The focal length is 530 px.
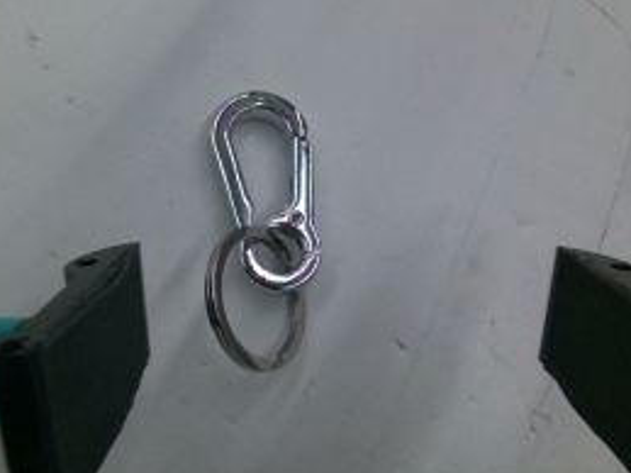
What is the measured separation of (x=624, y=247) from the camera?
15.0 cm

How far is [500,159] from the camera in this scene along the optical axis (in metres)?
0.147

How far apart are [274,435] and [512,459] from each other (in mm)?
58

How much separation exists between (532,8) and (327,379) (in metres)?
0.127

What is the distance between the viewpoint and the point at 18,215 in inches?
4.34

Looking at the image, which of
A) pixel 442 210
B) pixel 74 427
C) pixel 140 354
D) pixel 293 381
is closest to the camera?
pixel 74 427

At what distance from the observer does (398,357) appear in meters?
0.125

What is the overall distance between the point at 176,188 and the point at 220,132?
0.017 metres

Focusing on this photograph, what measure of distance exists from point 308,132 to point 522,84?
68 millimetres

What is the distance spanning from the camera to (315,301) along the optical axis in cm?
12.3

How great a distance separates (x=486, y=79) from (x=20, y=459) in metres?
0.143

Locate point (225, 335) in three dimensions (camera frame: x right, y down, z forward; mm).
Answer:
(-20, 21, 113)

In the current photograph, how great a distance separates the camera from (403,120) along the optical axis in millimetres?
142

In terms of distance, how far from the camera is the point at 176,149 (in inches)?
4.85

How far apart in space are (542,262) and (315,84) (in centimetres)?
7.6

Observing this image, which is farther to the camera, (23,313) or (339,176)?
(339,176)

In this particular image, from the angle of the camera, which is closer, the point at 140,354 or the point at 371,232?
the point at 140,354

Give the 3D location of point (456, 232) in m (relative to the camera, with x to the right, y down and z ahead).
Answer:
(0.036, -0.001, 0.137)

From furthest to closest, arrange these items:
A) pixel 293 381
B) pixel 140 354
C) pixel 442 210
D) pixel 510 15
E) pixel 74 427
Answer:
pixel 510 15
pixel 442 210
pixel 293 381
pixel 140 354
pixel 74 427

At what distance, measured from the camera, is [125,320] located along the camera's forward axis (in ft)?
0.275

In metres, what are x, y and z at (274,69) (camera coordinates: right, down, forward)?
(-0.011, -0.042, 0.135)

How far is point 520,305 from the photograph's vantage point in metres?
0.137

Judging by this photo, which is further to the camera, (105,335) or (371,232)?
(371,232)
